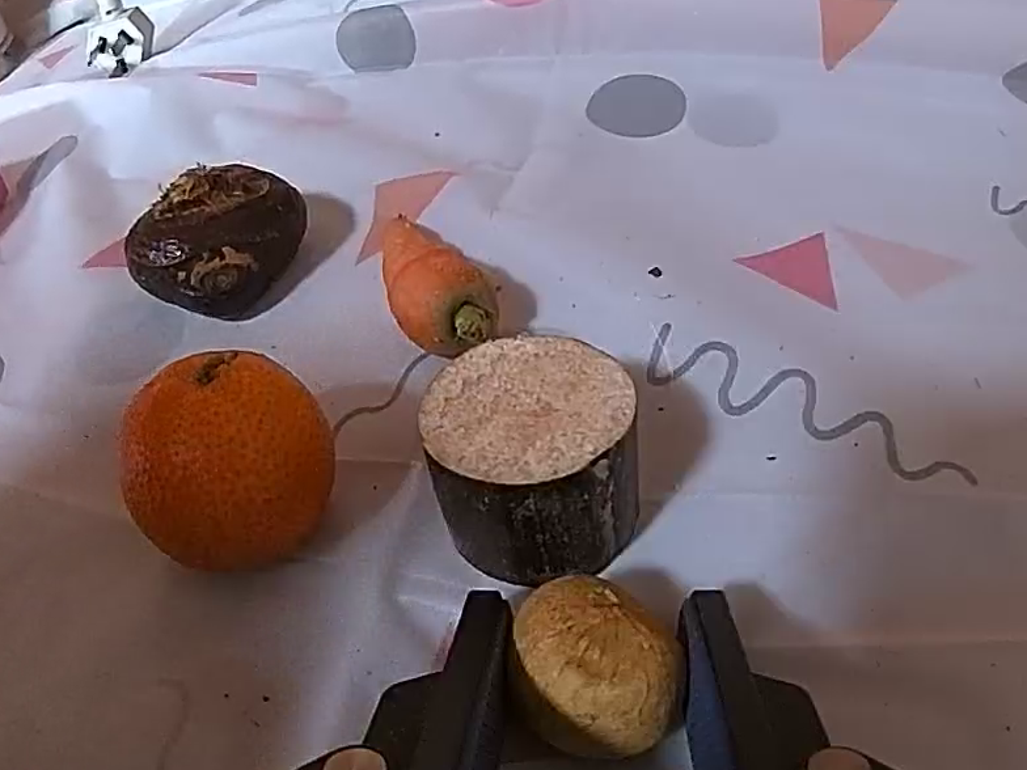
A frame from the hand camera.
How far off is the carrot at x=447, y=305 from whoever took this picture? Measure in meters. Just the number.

0.160

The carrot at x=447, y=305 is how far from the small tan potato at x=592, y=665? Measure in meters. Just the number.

0.084

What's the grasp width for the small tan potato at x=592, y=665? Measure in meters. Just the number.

0.023

